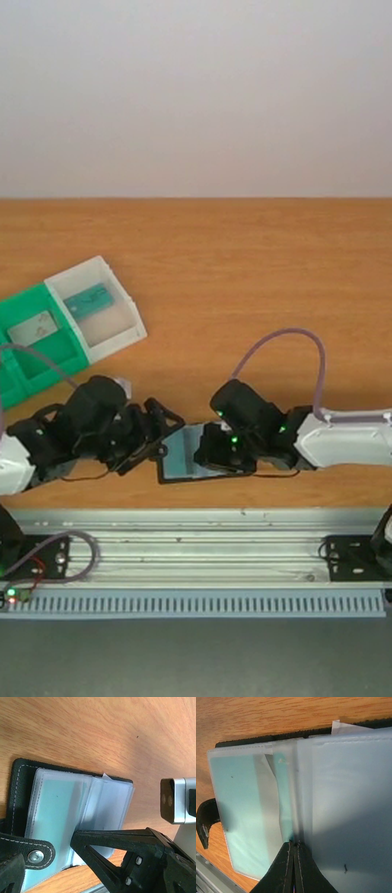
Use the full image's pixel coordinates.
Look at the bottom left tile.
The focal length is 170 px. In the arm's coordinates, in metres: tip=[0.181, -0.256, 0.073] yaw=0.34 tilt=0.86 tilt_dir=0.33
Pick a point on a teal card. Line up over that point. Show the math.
Teal card: pixel (56, 818)
Going straight down, the gripper lands at: (39, 826)
Offset right in the image ≈ 0.017 m
Offset up in the image ≈ -0.002 m
Image right, in the arm's axes = (cos(yaw), sin(yaw)) = (cos(0.34), sin(0.34)) = (0.943, 0.333)
Image up, in the arm's axes = (-sin(yaw), cos(yaw)) = (-0.333, 0.943)
Move = offset right × image right + offset up × image up = 0.017 × (0.943, 0.333) + (-0.002) × (-0.333, 0.943) = (0.017, 0.004) m
Goal = tip + move = (0.181, -0.256) + (0.017, 0.004) = (0.198, -0.252) m
Length of the move = √(0.017² + 0.004²) = 0.017 m
Lined up already (within 0.02 m)? 0.017 < 0.02, so yes
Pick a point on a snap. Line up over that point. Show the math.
Snap: pixel (36, 856)
Going straight down, the gripper lands at: (39, 826)
Offset right in the image ≈ -0.015 m
Offset up in the image ≈ -0.006 m
Image right, in the arm's axes = (cos(yaw), sin(yaw)) = (cos(0.34), sin(0.34)) = (0.943, 0.333)
Image up, in the arm's axes = (-sin(yaw), cos(yaw)) = (-0.333, 0.943)
Move = offset right × image right + offset up × image up = -0.015 × (0.943, 0.333) + (-0.006) × (-0.333, 0.943) = (-0.012, -0.011) m
Goal = tip + move = (0.181, -0.256) + (-0.012, -0.011) = (0.169, -0.267) m
Length of the move = √((-0.012)² + (-0.011)²) = 0.016 m
Lined up already (within 0.02 m)? 0.016 < 0.02, so yes
